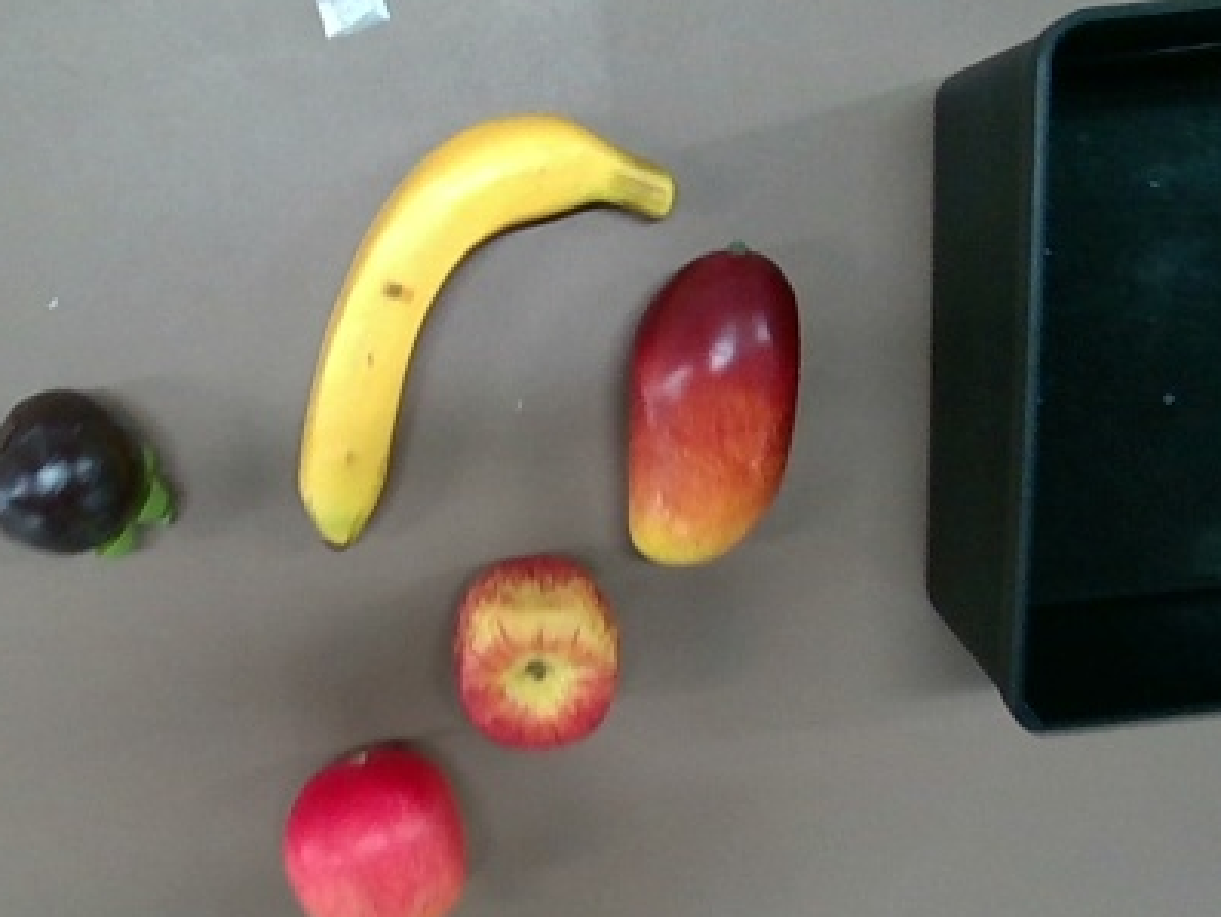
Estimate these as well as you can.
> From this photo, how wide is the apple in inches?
About 2.4 inches
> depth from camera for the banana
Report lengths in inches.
About 17.0 inches
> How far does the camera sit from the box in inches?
About 17.3 inches
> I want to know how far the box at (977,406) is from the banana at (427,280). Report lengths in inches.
About 8.2 inches
